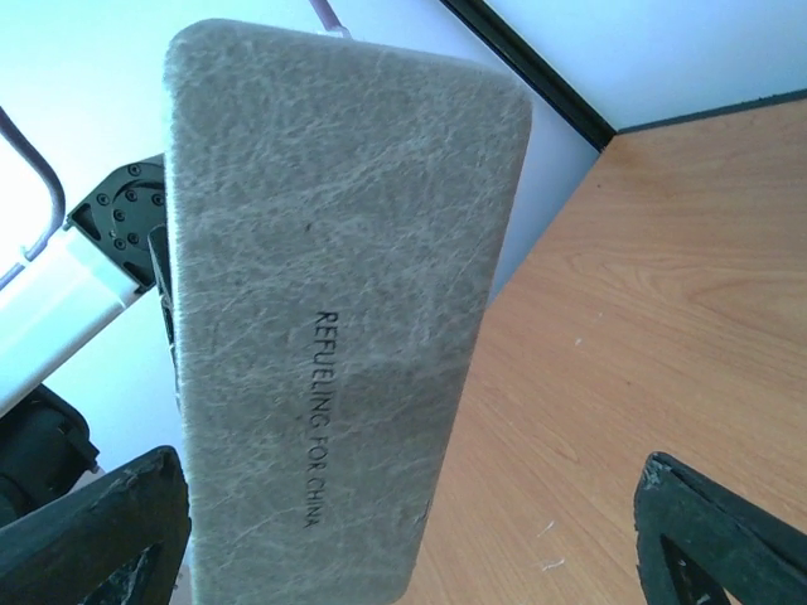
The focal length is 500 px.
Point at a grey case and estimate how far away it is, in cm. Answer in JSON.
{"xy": [343, 170], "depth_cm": 9.2}
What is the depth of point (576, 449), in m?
0.41
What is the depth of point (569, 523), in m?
0.37
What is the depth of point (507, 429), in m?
0.51
